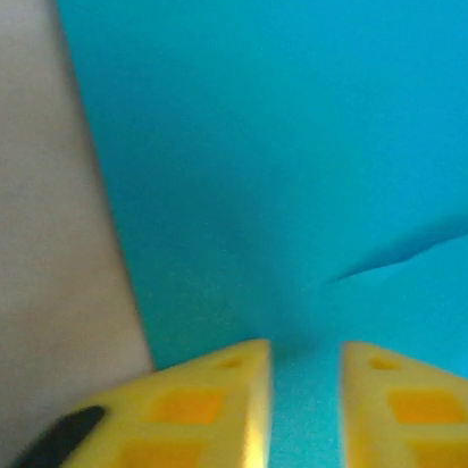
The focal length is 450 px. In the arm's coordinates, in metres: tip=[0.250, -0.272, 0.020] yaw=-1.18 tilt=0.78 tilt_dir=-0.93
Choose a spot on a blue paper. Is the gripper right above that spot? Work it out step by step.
Blue paper: at (281, 76)
Spot straight below the gripper: (287, 351)
Gap right in the image ~ 0.000 m
Gap up in the image ~ 0.057 m
Image right, in the arm's axes = (cos(yaw), sin(yaw)) = (cos(-1.18), sin(-1.18)) = (0.381, -0.925)
Image up, in the arm's axes = (-sin(yaw), cos(yaw)) = (0.925, 0.381)
Move = gap right * image right + gap up * image up = 0.000 * (0.381, -0.925) + 0.057 * (0.925, 0.381) = (0.053, 0.022) m
New position = tip + move = (0.250, -0.272) + (0.053, 0.022) = (0.303, -0.250) m
Distance to move = sqrt(0.053**2 + 0.022**2) = 0.057 m
Lined up (within 0.02 m)? 0.057 >= 0.02, so no
